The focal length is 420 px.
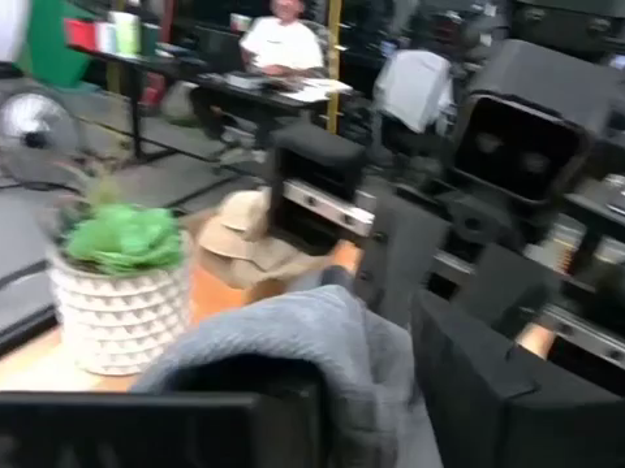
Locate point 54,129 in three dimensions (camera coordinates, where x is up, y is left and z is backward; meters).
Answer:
(0.593, 1.460, -2.421)

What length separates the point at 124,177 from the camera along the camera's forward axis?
2.935 metres

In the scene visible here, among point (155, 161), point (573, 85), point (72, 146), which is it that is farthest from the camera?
point (155, 161)

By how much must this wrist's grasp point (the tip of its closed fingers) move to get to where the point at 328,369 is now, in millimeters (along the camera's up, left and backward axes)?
(-7, 11, 24)

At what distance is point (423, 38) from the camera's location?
3.385 metres

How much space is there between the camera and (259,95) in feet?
7.044

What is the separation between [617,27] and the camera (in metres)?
0.172

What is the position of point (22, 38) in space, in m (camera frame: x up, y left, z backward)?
(2.011, 2.970, -4.406)

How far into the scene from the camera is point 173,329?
46.0 cm

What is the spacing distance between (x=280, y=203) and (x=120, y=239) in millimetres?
250

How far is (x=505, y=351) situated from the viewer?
0.080 m

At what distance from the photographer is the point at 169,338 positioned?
45.9cm

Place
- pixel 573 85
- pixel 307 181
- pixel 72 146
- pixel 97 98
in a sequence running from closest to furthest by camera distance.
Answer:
pixel 573 85 → pixel 307 181 → pixel 72 146 → pixel 97 98

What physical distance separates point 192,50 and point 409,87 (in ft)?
5.197

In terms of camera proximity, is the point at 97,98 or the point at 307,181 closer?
the point at 307,181

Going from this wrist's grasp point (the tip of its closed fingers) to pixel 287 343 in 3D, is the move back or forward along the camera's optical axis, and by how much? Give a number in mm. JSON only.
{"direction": "back", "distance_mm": 30}

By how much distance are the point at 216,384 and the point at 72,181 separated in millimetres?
2908

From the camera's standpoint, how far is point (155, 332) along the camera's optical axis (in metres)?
0.439

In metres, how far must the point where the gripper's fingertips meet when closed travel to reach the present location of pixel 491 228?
0.079

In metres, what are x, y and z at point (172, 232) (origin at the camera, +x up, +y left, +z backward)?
(0.002, 0.141, -0.431)

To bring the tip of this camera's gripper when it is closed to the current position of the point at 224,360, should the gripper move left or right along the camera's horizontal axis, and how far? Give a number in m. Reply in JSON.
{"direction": "left", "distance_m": 0.028}

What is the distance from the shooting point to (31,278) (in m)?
1.883

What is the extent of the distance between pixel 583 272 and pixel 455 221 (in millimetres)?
59

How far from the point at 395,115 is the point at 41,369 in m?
3.186

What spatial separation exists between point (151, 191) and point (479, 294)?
2.878 meters

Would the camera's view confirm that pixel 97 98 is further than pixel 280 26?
Yes

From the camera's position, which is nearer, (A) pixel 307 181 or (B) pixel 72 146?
(A) pixel 307 181
